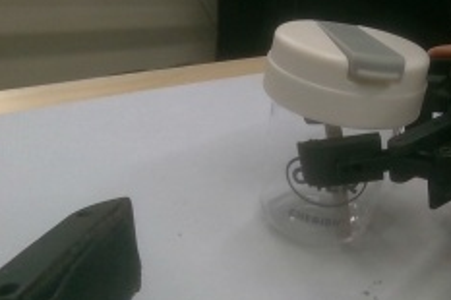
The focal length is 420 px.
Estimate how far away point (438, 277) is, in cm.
24.7
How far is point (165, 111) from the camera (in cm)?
38.1
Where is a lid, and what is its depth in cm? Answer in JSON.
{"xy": [345, 70], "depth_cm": 18.1}
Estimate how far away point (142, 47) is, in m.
1.596
